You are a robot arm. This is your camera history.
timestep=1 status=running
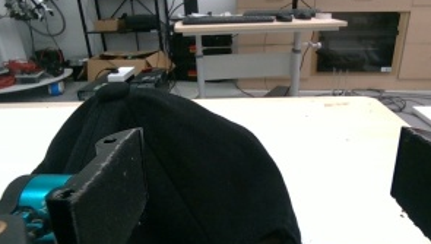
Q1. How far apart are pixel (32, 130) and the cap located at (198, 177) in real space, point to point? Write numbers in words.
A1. One foot

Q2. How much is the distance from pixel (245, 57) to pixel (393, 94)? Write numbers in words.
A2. Five feet

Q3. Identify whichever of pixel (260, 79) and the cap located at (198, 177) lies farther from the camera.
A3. Pixel (260, 79)

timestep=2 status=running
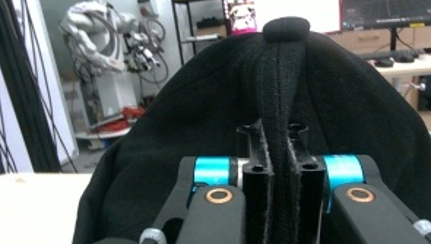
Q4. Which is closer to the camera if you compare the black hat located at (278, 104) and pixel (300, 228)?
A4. Pixel (300, 228)

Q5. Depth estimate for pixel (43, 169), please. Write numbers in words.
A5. Five feet

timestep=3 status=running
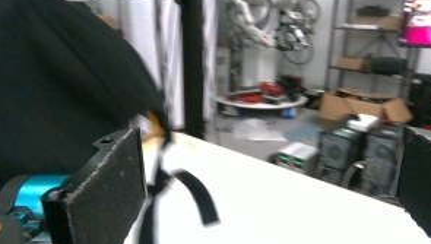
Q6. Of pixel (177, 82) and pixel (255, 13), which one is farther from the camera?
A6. Pixel (255, 13)

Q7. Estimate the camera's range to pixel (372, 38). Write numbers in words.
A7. Ten feet

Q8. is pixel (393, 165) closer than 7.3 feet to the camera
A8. Yep

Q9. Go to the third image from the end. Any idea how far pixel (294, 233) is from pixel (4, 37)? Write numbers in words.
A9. Eleven feet

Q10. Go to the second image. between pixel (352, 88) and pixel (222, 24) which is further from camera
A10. Pixel (222, 24)

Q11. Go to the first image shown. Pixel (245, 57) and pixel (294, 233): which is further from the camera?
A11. Pixel (245, 57)

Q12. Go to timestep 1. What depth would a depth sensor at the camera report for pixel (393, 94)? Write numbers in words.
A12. Eight feet

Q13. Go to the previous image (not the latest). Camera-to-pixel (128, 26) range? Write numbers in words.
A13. Eleven feet

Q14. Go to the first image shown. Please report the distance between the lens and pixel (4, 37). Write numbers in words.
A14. Nine feet

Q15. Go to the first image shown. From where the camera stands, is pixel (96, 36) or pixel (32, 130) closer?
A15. Pixel (32, 130)

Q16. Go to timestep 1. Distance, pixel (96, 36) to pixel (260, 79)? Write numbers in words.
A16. Six feet

